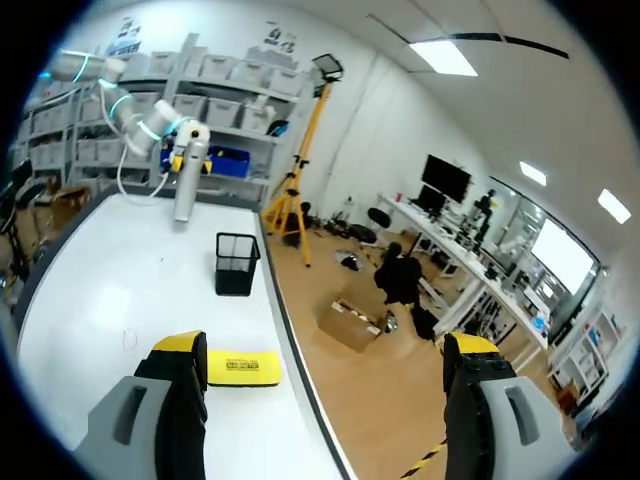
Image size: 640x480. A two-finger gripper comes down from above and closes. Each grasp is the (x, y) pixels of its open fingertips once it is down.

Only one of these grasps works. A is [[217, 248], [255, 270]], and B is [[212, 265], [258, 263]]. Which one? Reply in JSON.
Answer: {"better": "B", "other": "too_narrow"}

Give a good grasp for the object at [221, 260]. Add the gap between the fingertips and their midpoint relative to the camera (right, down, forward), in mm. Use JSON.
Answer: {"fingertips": [[212, 255], [258, 262]], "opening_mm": 90, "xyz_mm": [-165, 27, 361]}

